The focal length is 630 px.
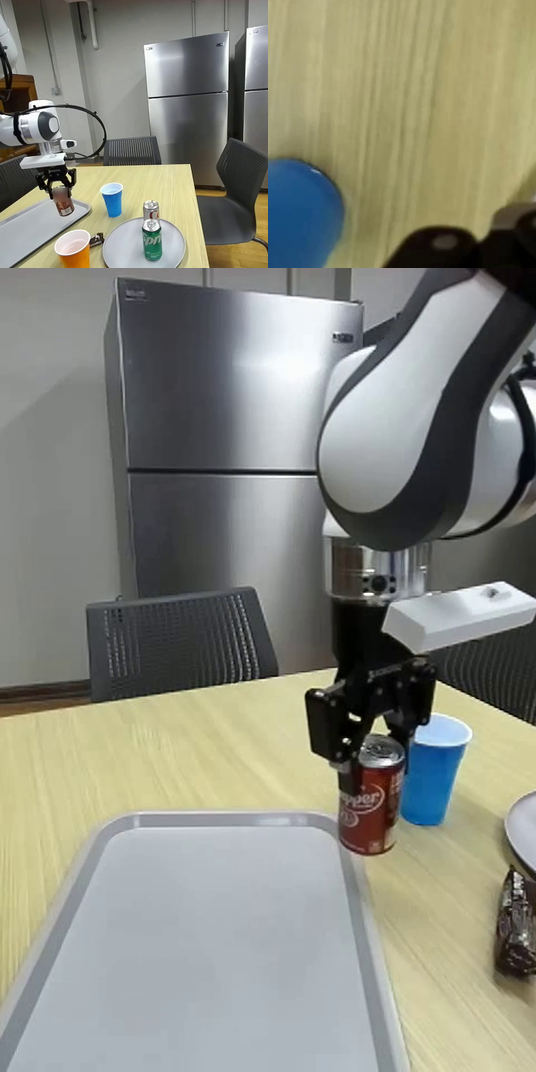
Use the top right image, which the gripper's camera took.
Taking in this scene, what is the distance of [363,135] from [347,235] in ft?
0.187

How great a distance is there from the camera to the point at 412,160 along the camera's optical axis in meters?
0.326

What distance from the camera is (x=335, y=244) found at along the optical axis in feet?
1.096

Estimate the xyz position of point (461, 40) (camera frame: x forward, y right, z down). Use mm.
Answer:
(299, 28, -45)

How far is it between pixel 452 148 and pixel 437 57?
0.155 ft

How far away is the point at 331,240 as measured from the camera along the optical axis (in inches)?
12.67

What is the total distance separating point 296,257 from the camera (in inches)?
10.85

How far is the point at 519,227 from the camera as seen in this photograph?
4.71 inches

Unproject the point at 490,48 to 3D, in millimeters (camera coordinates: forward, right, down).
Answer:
(297, 41, -41)

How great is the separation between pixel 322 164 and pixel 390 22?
0.082m

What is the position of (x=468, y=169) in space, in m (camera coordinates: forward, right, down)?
(0.320, 0.033, 0.018)

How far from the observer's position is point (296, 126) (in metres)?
0.336

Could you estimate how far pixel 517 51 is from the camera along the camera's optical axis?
0.294 metres

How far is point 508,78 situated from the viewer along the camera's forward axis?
11.80 inches

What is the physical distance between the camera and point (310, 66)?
0.323 metres

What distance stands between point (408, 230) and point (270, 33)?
11.9 centimetres

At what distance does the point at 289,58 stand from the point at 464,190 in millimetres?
106
